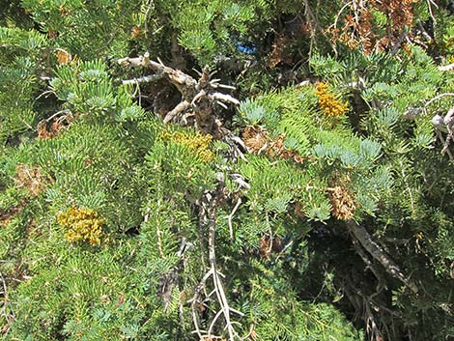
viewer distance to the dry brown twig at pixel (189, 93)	1.41 metres.
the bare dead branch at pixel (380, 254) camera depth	1.67 metres.
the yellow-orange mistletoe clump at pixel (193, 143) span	0.08 metres.
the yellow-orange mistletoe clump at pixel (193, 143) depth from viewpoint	1.19 metres.
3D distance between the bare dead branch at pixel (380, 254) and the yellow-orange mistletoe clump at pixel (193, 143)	0.65 metres.
